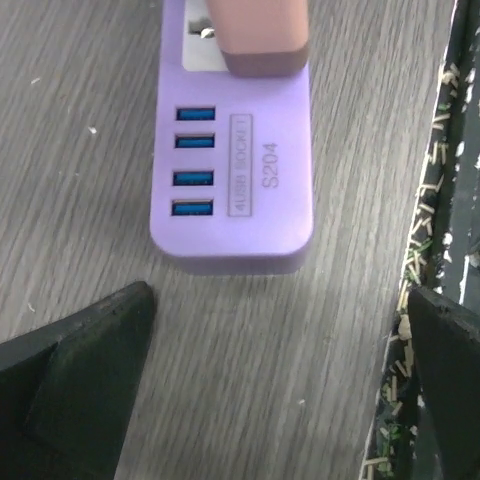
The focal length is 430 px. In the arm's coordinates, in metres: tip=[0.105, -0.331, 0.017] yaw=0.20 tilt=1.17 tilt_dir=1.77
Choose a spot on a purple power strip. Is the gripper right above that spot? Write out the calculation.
Purple power strip: pixel (230, 207)
Going straight down, the gripper lands at: (280, 296)
Gap right in the picture ≈ -0.014 m
Gap up in the picture ≈ 0.021 m
Picture right, in the arm's axes = (cos(yaw), sin(yaw)) = (cos(0.20), sin(0.20)) = (0.980, 0.199)
Picture up, in the arm's axes = (-sin(yaw), cos(yaw)) = (-0.199, 0.980)
Move = gap right · picture right + gap up · picture up = -0.014 · (0.980, 0.199) + 0.021 · (-0.199, 0.980) = (-0.018, 0.018) m
Target = tip + move = (0.105, -0.331) + (-0.018, 0.018) = (0.087, -0.313) m
Length of the move = √((-0.018)² + 0.018²) = 0.025 m
Lined up (within 0.02 m)? 0.025 ≥ 0.02, so no
